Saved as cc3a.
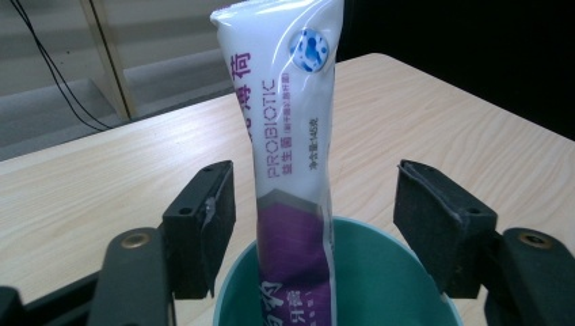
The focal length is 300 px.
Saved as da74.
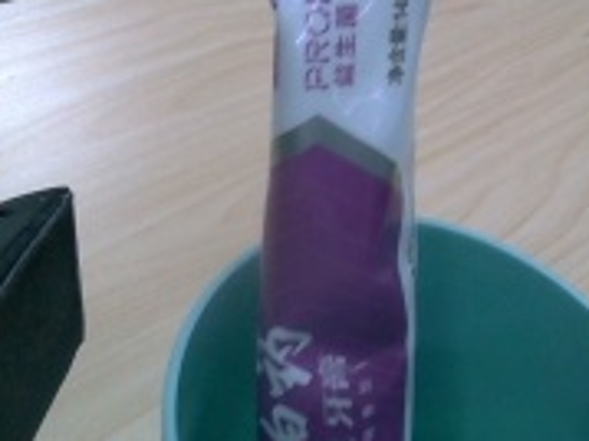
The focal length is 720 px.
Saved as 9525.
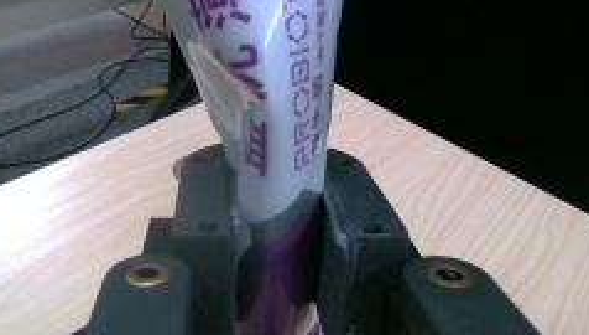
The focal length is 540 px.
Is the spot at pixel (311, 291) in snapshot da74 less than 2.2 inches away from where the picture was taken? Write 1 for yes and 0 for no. 0
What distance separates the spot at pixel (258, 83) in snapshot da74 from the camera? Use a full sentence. The camera is separated from the spot at pixel (258, 83) in snapshot da74 by 13.3 inches.
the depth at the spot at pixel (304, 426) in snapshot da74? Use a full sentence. From the lens, the spot at pixel (304, 426) in snapshot da74 is about 4.7 inches away.
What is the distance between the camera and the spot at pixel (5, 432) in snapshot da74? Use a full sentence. The z-distance from the camera to the spot at pixel (5, 432) in snapshot da74 is 3.0 inches.
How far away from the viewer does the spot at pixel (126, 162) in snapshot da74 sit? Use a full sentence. The z-distance from the camera to the spot at pixel (126, 162) in snapshot da74 is 11.3 inches.
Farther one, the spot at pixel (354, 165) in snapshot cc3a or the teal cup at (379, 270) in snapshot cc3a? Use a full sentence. Comparing the teal cup at (379, 270) in snapshot cc3a and the spot at pixel (354, 165) in snapshot cc3a, the more distant object is the spot at pixel (354, 165) in snapshot cc3a.
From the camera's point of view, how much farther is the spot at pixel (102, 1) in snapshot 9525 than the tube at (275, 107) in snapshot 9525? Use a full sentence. The difference in camera distance, the spot at pixel (102, 1) in snapshot 9525 minus the tube at (275, 107) in snapshot 9525, is 63.1 inches.
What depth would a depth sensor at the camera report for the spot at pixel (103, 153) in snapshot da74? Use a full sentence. From where the picture was taken, the spot at pixel (103, 153) in snapshot da74 is about 11.4 inches away.
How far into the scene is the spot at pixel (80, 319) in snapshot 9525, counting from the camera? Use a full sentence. The depth at the spot at pixel (80, 319) in snapshot 9525 is 13.1 inches.
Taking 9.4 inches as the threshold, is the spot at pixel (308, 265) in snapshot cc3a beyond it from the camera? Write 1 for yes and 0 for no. 0
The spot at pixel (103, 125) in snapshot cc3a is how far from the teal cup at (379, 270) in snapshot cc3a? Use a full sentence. In the real scene, the teal cup at (379, 270) in snapshot cc3a and the spot at pixel (103, 125) in snapshot cc3a are separated by 60.4 inches, point to point.
